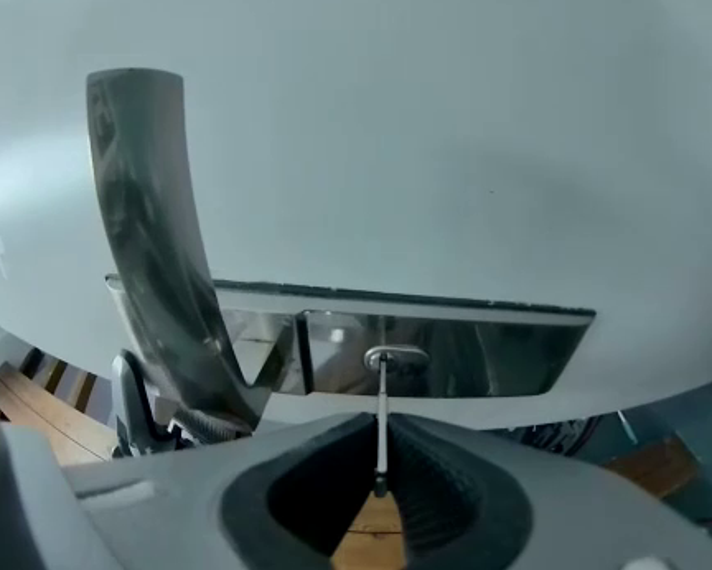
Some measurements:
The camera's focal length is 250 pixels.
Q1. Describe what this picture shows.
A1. A gripper with dark jaws holds a thin metal piece up to an oval fitting on a shiny metal plate, which has a curved metal bar on its left and sits against a large, smooth, pale surface.

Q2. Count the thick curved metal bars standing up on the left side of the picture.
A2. There is one thick curved metal bar.

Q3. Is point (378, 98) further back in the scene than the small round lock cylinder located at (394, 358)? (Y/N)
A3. N

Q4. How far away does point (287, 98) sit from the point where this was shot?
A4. 9.4 cm

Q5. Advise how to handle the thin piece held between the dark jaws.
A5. Grip it firmly and keep it straight, moving it gently so that it doesn't bend or slip.

